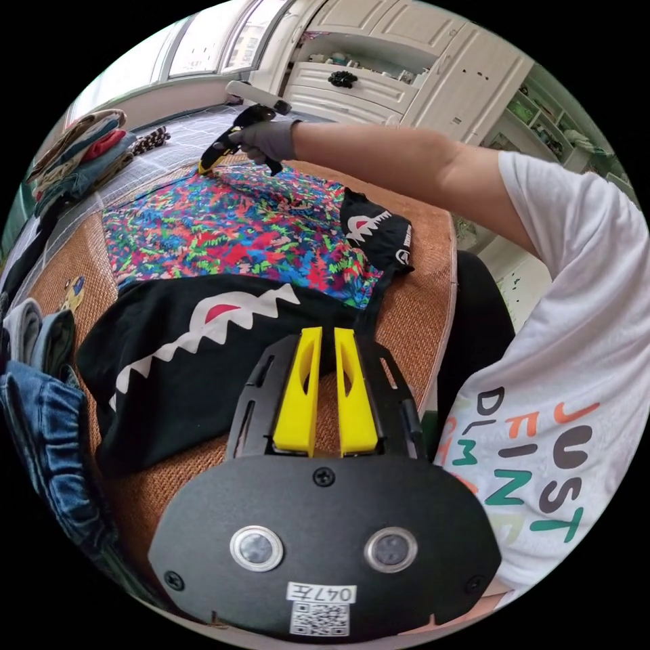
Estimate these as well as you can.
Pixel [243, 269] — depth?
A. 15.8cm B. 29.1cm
B. 29.1cm
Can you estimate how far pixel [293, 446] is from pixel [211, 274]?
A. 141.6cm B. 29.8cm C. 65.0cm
B. 29.8cm
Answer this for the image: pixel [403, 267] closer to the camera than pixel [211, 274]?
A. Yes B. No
B. No
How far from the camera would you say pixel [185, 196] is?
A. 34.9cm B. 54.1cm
A. 34.9cm
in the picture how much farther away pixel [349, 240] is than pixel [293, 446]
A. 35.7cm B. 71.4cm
A. 35.7cm
